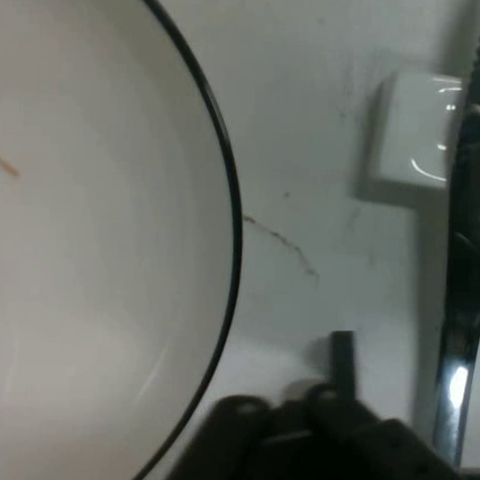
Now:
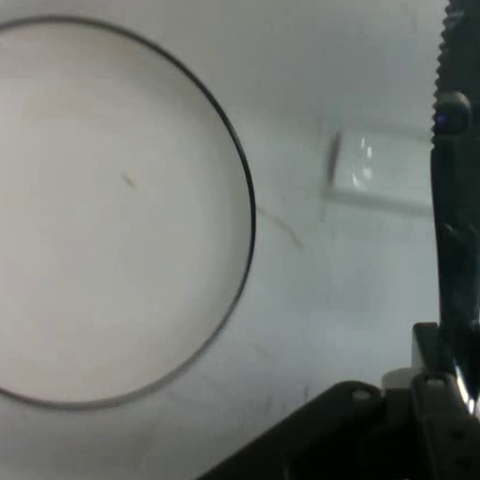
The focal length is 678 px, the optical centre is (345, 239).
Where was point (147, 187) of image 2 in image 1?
[41, 176]
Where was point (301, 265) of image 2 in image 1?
[320, 313]
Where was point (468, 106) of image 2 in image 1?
moved
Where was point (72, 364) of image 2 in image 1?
out of view
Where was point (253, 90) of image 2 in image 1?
[234, 2]
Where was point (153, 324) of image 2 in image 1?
[54, 424]
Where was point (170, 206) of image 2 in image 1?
[83, 211]
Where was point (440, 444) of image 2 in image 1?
on the gripper
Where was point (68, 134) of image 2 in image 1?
out of view
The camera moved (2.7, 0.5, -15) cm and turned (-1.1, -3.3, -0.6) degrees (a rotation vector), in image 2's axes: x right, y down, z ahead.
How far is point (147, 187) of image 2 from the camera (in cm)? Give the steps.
Match in image 1: (41, 176)
Lens distortion: small
With the camera's turn undone = (41, 176) rotated by (1.1, 3.3, 0.6) degrees = (87, 162)
Parallax in x = 87 - 147 = -60 px
Pixels from centre = 87 - 345 = -258 px
Depth = (focal length * move right - pixels from centre * move ahead) / parallax = (678 * 2.7 - (-258) * (-15)) / (-60) = (1830.6 - 3870) / (-60) = -2039.4 / (-60) = 34.0 cm
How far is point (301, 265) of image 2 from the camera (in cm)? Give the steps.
Match in image 1: (320, 313)
Lens distortion: small
With the camera's turn undone = (320, 313) rotated by (1.1, 3.3, 0.6) degrees = (358, 300)
Parallax in x = 358 - 301 = 57 px
Pixels from centre = 358 - 345 = 13 px
Depth = (focal length * move right - pixels from centre * move ahead) / parallax = (678 * 2.7 - 13 * (-15)) / 57 = (1830.6 - (-195)) / 57 = 2025.6 / 57 = 35.5 cm
